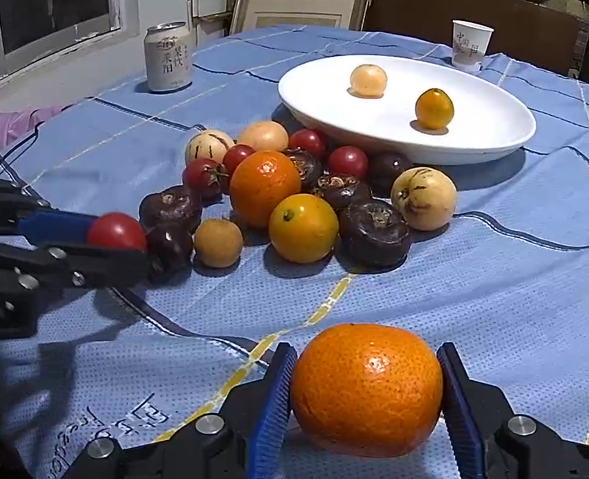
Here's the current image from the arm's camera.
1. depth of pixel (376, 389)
8.8cm
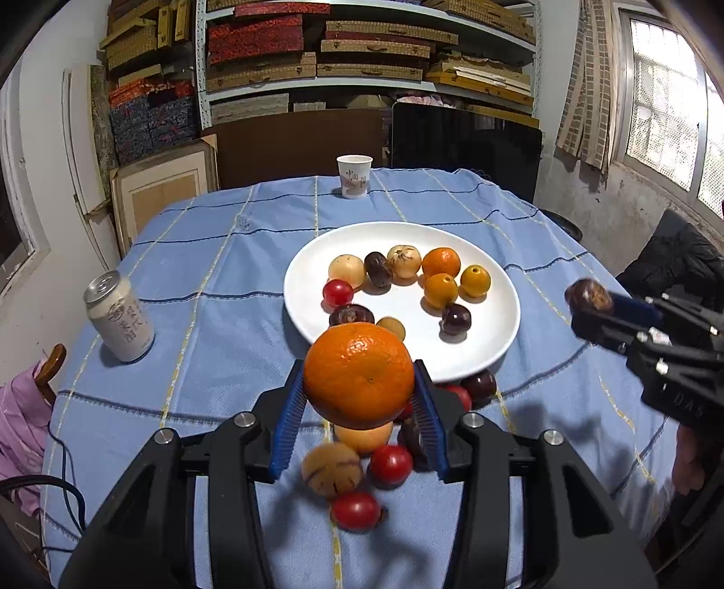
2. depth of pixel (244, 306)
30.7cm
